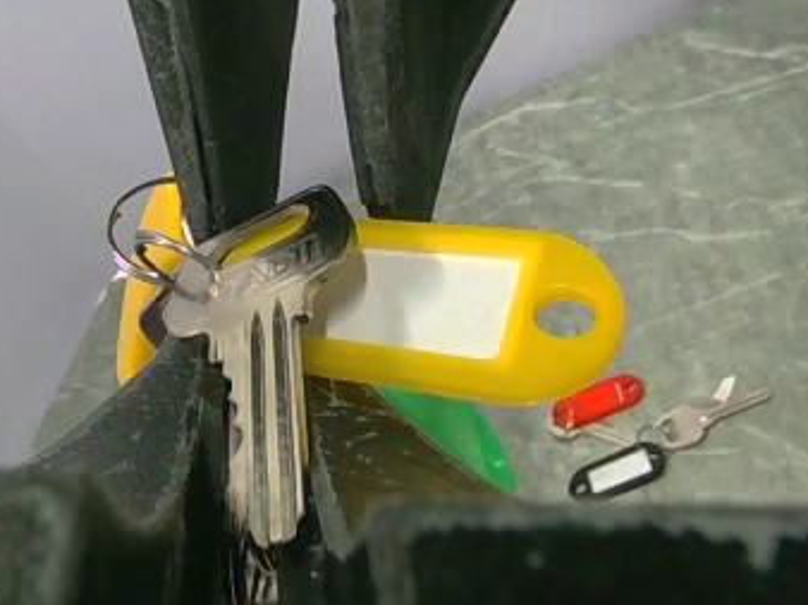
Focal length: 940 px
If I put my fingers on the right side of the yellow-tagged key near (431, 307), from the camera's view, are they between the yellow-tagged key near (431, 307) and the silver key near (252, 307)?
no

If the image were spun half a turn in its own plane, would the yellow-tagged key near (431, 307) lie to the left or right of the silver key near (252, 307)?
left

